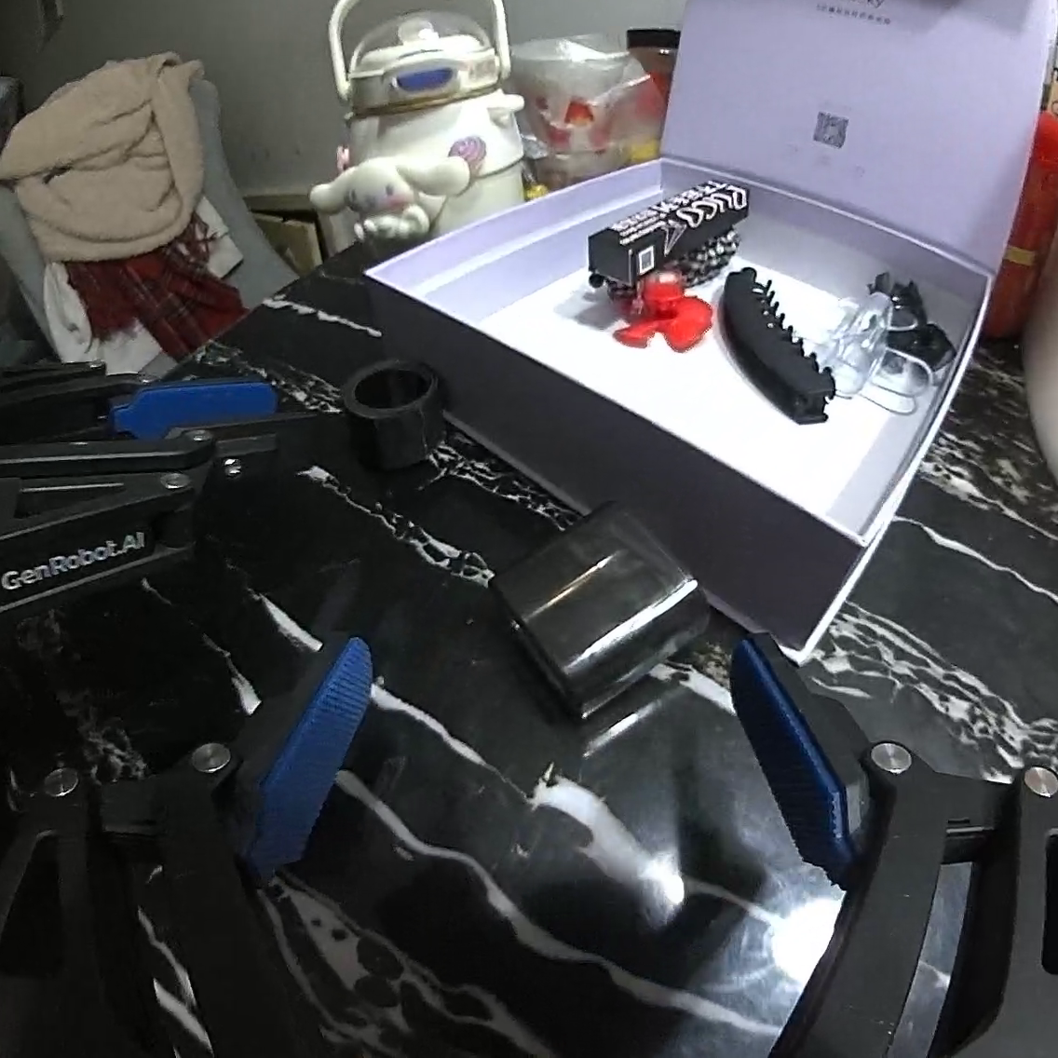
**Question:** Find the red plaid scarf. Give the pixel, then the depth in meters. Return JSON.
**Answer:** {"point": [154, 286], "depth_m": 0.671}

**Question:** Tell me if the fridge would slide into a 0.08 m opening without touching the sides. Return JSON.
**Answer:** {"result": null}

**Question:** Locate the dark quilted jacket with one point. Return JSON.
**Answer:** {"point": null}

